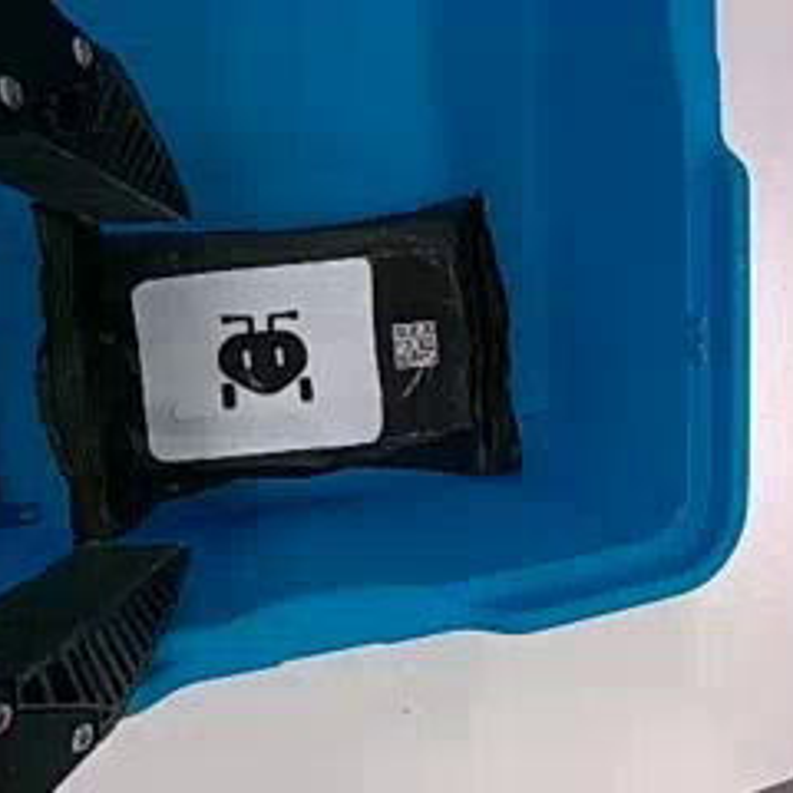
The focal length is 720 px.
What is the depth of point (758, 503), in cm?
29.6
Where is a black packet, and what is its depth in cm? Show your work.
Pixel: (285, 355)
Edge pixels: (37, 376), (507, 331)
Apparent span = √((507 − 37)² + (376 − 331)²) = 472 px
Physical span ≈ 13.5 cm
Distance from the camera = focal length × physical span ÷ apparent span = 720 × 13.5 ÷ 472 = 20.6 cm
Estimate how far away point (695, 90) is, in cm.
19.5
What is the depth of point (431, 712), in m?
0.257
